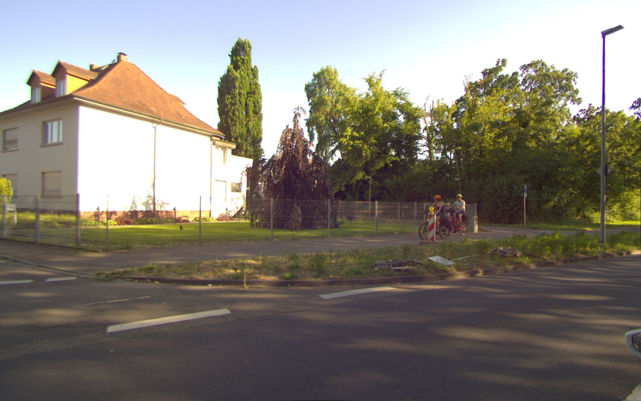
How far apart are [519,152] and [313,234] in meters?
23.1

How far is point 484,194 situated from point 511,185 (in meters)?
2.24

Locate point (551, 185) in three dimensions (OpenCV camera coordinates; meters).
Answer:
(20.91, -1.48, 30.08)

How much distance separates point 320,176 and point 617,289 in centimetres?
1529

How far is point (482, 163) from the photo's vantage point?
117 ft

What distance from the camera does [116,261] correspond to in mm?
7629

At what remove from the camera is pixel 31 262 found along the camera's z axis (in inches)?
294

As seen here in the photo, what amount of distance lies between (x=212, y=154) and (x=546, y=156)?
1187 inches

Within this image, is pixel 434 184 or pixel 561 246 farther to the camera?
pixel 434 184

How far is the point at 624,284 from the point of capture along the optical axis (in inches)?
248

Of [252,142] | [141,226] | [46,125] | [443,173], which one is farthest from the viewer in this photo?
[252,142]

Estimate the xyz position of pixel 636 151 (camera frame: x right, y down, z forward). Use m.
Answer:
(43.49, -6.81, 45.64)

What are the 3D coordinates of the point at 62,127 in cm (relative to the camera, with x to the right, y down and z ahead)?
(-1545, -432, 1950)

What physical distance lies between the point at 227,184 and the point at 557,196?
3031 cm

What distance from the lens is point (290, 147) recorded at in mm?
19086

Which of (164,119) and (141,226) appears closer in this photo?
(141,226)

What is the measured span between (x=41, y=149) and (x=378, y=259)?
23.6m

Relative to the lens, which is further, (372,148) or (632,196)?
(632,196)

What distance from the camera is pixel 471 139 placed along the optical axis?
38852 millimetres

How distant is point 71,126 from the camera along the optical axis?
19119 mm

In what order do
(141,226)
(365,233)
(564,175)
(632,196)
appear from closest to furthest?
(365,233), (141,226), (564,175), (632,196)

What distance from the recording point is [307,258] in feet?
23.7

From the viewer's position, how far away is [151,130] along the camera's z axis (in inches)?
898
